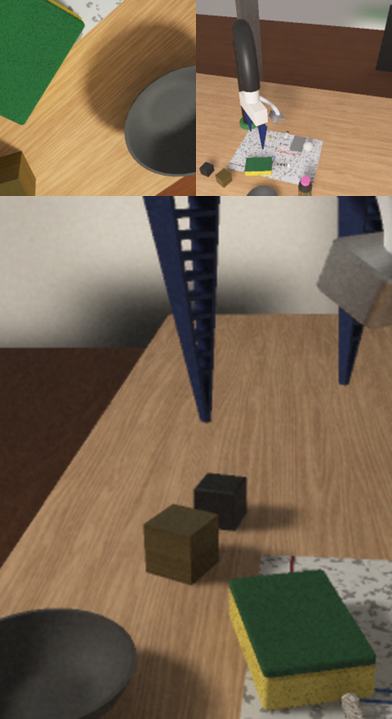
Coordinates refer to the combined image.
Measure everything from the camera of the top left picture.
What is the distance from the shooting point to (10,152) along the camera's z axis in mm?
278

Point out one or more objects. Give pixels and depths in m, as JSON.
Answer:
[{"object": "cube", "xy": [8, 186], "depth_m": 0.245}, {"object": "sponge", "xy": [18, 51], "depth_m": 0.203}, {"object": "bowl", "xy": [190, 120], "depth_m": 0.289}]

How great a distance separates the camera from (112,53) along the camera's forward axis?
9.79 inches

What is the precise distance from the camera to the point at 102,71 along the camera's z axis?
255mm

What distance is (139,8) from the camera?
235 mm
